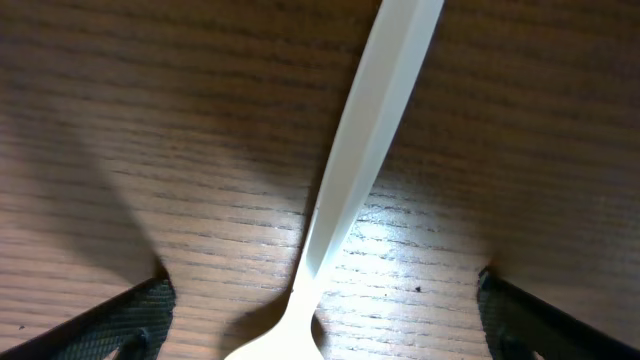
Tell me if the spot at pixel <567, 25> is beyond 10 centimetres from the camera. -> no
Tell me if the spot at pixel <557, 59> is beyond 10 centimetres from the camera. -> no
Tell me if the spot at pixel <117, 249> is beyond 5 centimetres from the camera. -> yes
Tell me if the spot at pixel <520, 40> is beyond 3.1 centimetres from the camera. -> yes
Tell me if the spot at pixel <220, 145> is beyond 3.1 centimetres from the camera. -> yes
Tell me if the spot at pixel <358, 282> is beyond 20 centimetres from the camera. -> no
